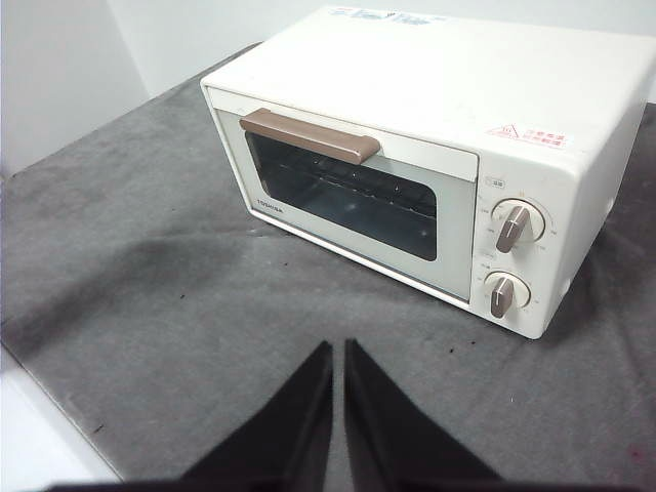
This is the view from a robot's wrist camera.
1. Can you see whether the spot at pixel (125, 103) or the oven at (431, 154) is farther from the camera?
The spot at pixel (125, 103)
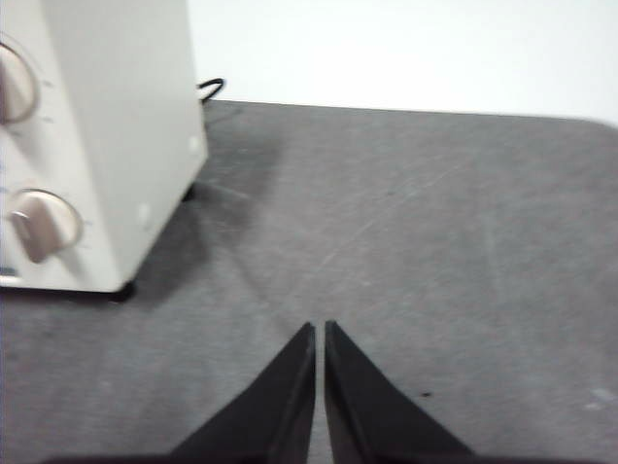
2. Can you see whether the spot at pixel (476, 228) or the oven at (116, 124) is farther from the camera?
The spot at pixel (476, 228)
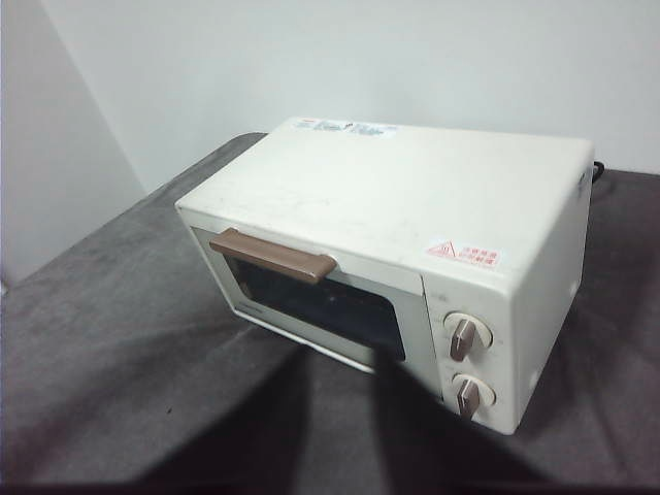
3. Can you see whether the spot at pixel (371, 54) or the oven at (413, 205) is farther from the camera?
The spot at pixel (371, 54)
